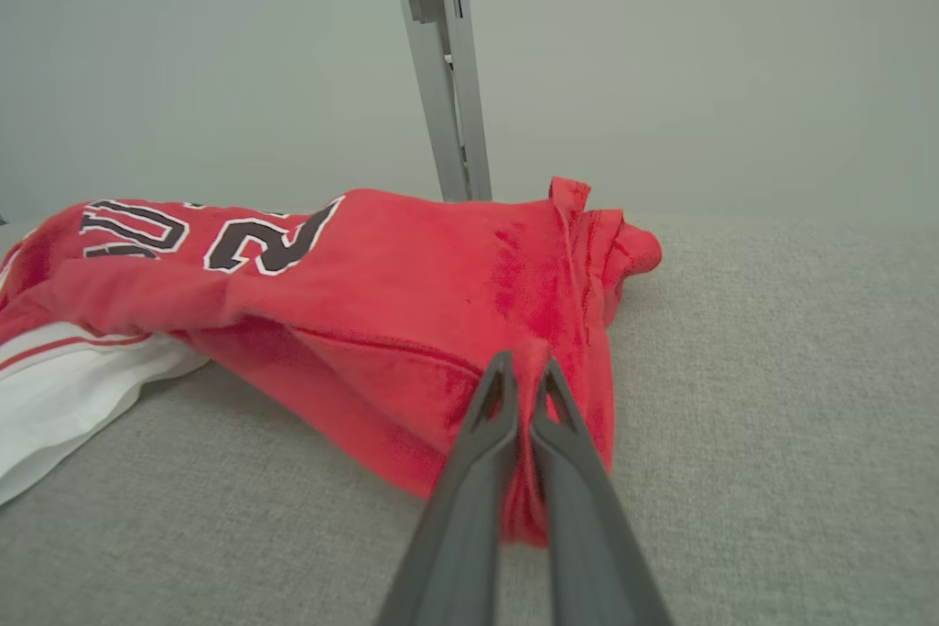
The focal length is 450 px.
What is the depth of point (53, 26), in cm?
60.5
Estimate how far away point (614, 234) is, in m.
0.208
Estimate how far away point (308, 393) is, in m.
0.163
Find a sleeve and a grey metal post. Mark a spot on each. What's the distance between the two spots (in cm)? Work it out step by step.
Sleeve: pixel (14, 413), depth ≈ 18.2 cm
Grey metal post: pixel (448, 101), depth ≈ 58.2 cm
Difference in the image plane ≈ 35.8 cm
Depth difference = 58.2 - 18.2 = 40.0 cm
Straight-line distance = √(difference in the image plane² + depth difference²) = √(35.8² + 40.0²) = 53.7 cm
